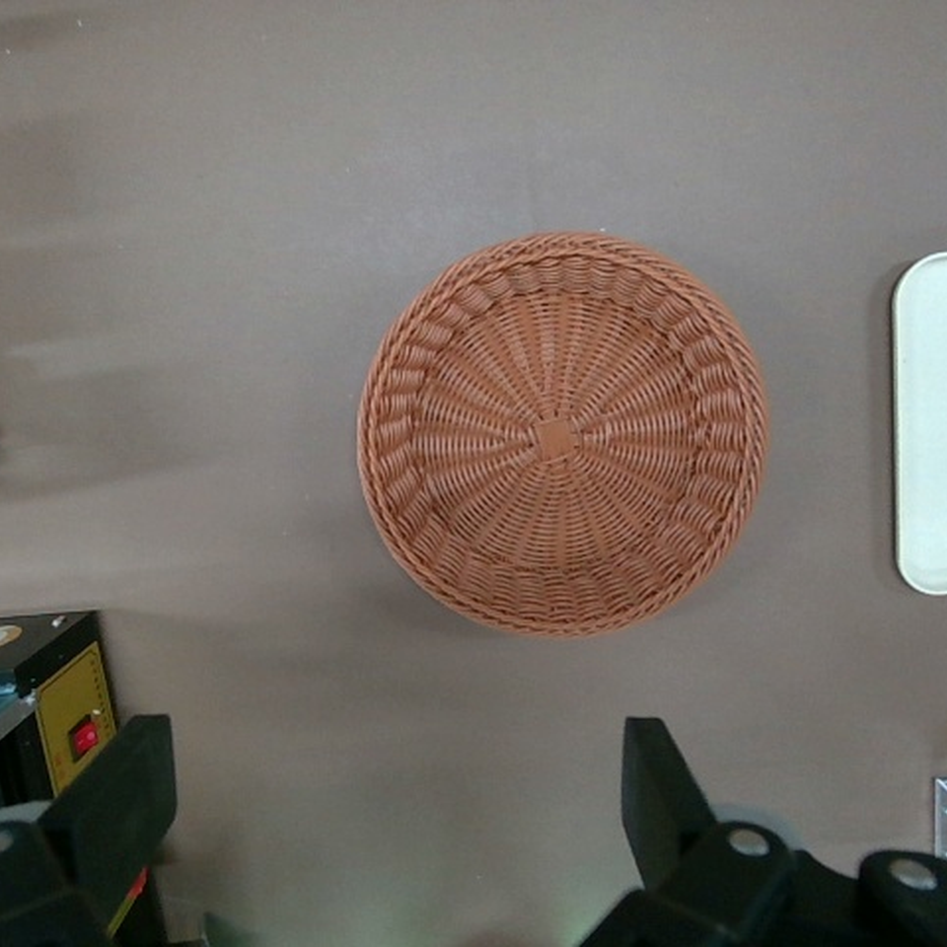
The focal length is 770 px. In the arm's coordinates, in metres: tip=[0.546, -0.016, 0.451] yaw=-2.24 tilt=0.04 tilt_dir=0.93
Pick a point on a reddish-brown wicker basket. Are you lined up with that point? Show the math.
Reddish-brown wicker basket: at (563, 413)
Where the gripper would land: (467, 456)
Offset right in the image: about 0.074 m
Offset up in the image: about 0.033 m
Image right, in the arm's axes = (cos(yaw), sin(yaw)) = (cos(-2.24), sin(-2.24)) = (-0.620, -0.784)
Image up, in the arm's axes = (-sin(yaw), cos(yaw)) = (0.784, -0.620)
Move = offset right * image right + offset up * image up = 0.074 * (-0.620, -0.784) + 0.033 * (0.784, -0.620) = (-0.020, -0.078) m
New position = tip + move = (0.546, -0.016) + (-0.020, -0.078) = (0.526, -0.094) m
Length of the move = sqrt((-0.020)^2 + (-0.078)^2) = 0.081 m
Lined up (within 0.02 m)? 0.081 >= 0.02, so no
